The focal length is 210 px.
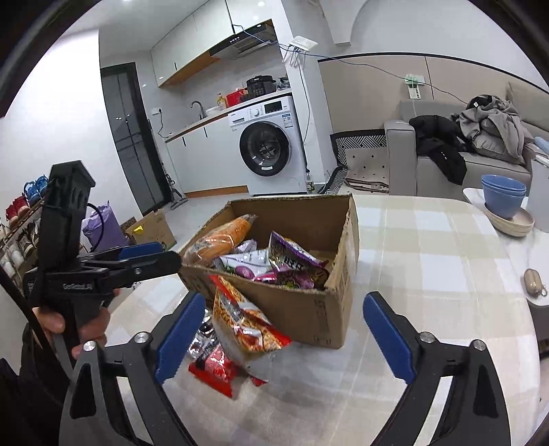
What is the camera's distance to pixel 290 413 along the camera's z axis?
0.141 metres

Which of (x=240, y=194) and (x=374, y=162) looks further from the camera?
(x=240, y=194)

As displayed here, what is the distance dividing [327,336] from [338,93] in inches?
94.43

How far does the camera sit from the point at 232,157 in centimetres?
217.8

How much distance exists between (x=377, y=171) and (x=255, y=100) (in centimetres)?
151.5

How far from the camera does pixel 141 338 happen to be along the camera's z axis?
60 millimetres

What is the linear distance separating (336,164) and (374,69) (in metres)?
1.229

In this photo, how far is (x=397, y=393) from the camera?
13.0cm

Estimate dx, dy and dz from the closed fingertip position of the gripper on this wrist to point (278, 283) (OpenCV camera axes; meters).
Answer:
(-0.006, 0.004, 0.051)

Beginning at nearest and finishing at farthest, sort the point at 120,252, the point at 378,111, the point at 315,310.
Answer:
the point at 315,310, the point at 120,252, the point at 378,111

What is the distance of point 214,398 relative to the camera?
16.1 centimetres

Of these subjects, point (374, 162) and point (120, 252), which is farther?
point (374, 162)

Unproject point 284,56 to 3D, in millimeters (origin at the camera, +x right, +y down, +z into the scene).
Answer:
(4, -1487, 1248)

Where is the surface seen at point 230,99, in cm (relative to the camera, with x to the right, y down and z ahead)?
(-64.5, -163.5, 205.0)

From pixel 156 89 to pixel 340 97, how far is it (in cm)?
249.6

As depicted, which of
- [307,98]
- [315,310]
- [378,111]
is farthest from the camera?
[378,111]

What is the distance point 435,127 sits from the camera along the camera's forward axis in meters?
1.014

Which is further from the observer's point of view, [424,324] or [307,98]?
[307,98]

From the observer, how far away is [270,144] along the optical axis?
187.1cm

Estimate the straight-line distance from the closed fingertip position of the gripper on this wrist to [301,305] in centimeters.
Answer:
3.6

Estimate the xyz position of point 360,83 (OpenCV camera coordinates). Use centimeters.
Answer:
(79.1, -160.8, 166.0)

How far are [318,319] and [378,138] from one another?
231.6cm

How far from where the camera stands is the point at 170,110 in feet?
7.675

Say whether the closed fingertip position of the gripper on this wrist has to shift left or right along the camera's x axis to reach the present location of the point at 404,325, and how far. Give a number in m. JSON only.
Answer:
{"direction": "right", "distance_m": 0.049}

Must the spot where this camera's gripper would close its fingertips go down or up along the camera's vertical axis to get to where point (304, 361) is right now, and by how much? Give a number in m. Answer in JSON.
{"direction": "down", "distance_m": 0.090}

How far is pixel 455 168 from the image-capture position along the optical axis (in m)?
0.972

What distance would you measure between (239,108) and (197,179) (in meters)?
1.261
